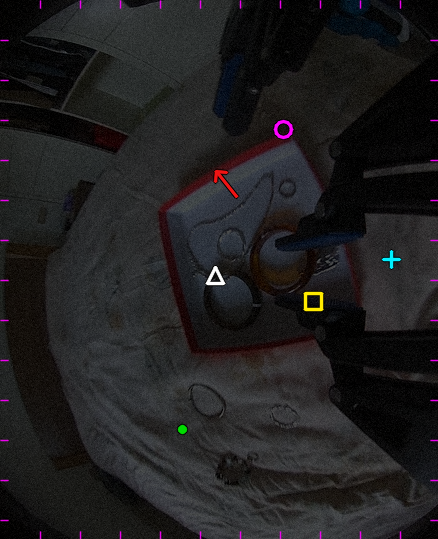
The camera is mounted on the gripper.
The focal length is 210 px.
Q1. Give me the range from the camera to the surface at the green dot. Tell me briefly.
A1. Around 30.0 cm.

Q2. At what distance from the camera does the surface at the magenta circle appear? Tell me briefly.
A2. Roughly 22.1 cm from the viewpoint.

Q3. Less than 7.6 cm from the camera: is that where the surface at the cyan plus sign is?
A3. no

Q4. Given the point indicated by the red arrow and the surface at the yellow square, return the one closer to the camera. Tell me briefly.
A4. The surface at the yellow square, I think.

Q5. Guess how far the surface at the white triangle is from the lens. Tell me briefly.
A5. 26.3 cm from the camera.

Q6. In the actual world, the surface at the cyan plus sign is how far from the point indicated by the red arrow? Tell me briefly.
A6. Straight line: 21.6 cm.

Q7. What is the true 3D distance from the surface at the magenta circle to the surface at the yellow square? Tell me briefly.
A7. roughly 24.5 cm

